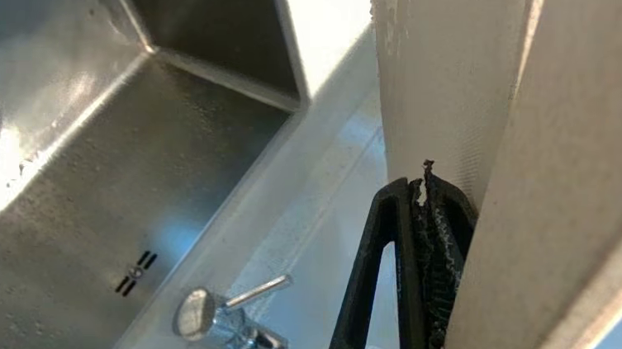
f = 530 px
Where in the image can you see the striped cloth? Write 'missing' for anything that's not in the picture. missing
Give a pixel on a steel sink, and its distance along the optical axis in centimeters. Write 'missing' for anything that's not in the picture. (54, 187), 59.4 cm
